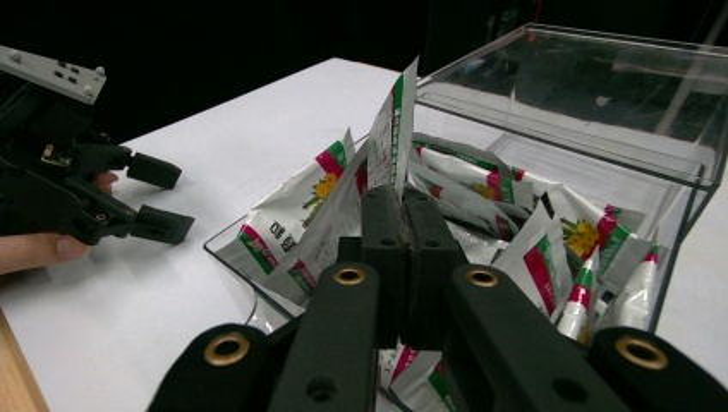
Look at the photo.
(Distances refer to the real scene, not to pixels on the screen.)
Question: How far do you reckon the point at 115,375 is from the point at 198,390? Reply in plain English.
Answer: Straight-line distance, the point at 115,375 to the point at 198,390: 216 mm.

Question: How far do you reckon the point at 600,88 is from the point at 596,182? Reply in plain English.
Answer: Straight-line distance, the point at 600,88 to the point at 596,182: 182 mm.

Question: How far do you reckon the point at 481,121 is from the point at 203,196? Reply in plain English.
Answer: Straight-line distance, the point at 481,121 to the point at 203,196: 260 mm.

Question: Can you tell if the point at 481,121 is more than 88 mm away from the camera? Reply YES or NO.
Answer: YES

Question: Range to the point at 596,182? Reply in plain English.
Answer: The distance between the lens and the point at 596,182 is 177 mm.

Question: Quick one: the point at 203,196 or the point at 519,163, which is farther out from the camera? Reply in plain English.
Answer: Between the point at 203,196 and the point at 519,163, the one that lies farther from the camera is the point at 203,196.

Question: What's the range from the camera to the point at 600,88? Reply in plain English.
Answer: The z-distance from the camera to the point at 600,88 is 310 mm.

